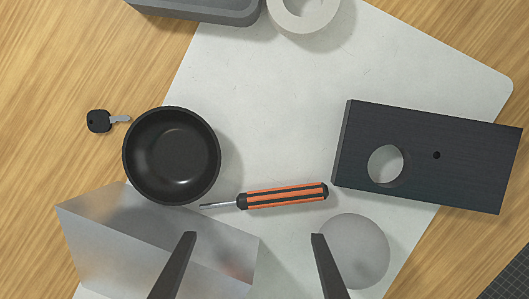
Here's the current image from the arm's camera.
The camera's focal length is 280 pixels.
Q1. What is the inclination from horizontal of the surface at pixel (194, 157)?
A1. 0°

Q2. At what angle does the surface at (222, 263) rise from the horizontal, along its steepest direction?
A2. 90°

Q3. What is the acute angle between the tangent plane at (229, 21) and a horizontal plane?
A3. 90°

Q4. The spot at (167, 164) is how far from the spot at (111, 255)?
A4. 0.082 m

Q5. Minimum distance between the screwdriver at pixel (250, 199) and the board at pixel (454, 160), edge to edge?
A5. 0.004 m

